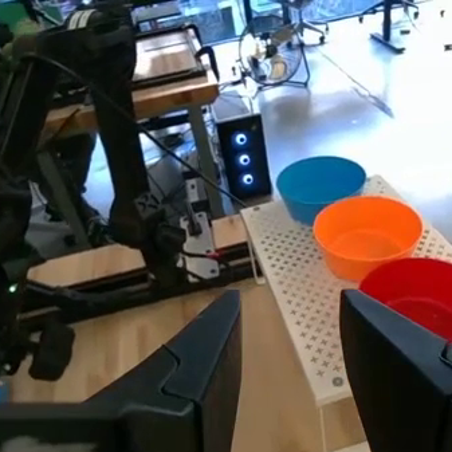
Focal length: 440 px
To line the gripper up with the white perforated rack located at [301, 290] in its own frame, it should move 3.5 centimeters to the right and 17.0 centimeters down.
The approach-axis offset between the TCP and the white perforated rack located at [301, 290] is 33.9 centimeters.
